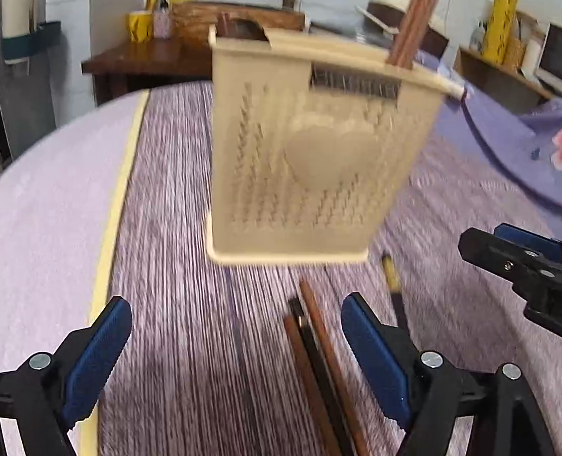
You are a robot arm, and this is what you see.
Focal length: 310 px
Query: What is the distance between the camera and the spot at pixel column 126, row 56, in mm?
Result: About 653 mm
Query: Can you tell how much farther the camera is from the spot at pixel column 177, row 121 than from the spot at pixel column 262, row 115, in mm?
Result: About 225 mm
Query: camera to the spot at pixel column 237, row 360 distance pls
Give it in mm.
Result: About 175 mm
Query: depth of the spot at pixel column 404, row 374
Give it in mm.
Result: About 72 mm
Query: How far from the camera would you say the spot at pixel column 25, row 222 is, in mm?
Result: About 208 mm
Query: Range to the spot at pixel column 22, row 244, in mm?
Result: About 192 mm
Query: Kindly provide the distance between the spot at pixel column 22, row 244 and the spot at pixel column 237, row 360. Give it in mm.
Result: About 199 mm
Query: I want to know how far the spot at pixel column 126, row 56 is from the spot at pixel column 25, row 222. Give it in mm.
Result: About 657 mm
